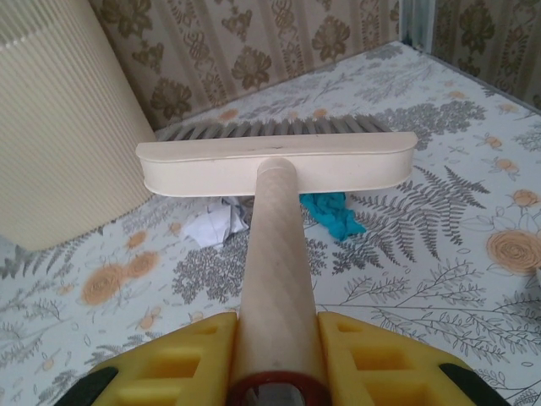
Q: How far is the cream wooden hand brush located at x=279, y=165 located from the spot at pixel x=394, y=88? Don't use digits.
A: Fourteen inches.
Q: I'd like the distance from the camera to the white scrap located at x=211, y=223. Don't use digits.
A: Twelve inches.
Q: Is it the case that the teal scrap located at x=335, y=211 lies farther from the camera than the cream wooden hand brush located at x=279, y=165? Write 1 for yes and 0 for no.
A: 1
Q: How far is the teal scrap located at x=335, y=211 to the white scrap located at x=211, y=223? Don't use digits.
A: Four inches.
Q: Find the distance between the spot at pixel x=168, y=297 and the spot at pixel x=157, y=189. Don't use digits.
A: Six inches.
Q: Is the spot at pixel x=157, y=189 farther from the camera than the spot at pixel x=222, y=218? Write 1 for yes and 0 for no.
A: 0
